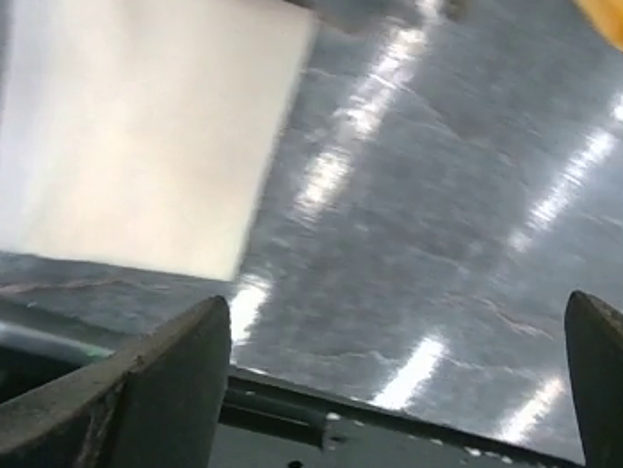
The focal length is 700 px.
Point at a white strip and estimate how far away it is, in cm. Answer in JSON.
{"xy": [153, 68], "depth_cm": 18.7}
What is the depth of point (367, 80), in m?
0.21
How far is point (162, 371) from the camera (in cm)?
10.9
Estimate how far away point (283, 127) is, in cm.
21.3
